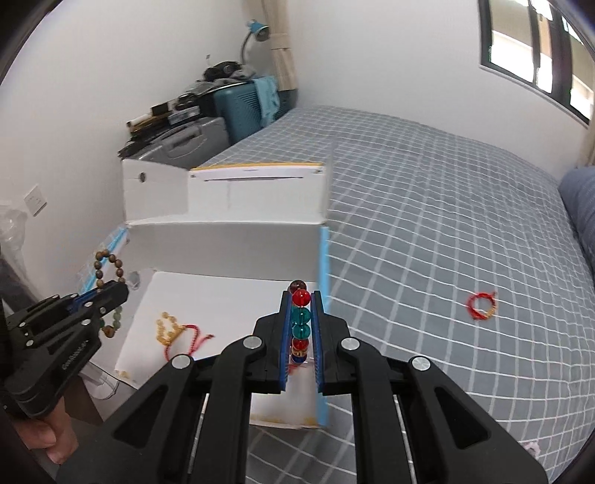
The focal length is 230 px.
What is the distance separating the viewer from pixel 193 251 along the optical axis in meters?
0.338

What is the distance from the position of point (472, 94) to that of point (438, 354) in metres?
1.099

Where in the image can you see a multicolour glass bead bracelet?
(300, 317)

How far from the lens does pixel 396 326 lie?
29.7cm

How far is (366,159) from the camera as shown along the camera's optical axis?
0.732 m

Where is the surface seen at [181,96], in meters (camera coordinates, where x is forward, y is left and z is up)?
(0.798, 0.569, 0.680)

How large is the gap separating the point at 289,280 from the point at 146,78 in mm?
1063

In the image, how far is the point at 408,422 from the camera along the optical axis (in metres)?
0.048

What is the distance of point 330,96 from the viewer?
3.484ft

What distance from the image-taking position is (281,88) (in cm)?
100.2

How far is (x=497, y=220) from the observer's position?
1.550 ft

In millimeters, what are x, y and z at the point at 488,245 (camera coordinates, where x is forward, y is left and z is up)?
(409, -434, -8)

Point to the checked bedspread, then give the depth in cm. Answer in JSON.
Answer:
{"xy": [428, 223], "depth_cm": 47.2}

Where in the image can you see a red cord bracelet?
(482, 305)

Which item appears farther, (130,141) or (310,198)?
(130,141)

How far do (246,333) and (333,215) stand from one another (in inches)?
12.32

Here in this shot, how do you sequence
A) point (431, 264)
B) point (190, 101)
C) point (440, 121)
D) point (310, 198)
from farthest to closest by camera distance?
point (440, 121) > point (190, 101) > point (310, 198) > point (431, 264)

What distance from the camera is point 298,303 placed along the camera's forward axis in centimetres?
11.4

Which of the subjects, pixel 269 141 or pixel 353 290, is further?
pixel 269 141

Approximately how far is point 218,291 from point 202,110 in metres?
0.890
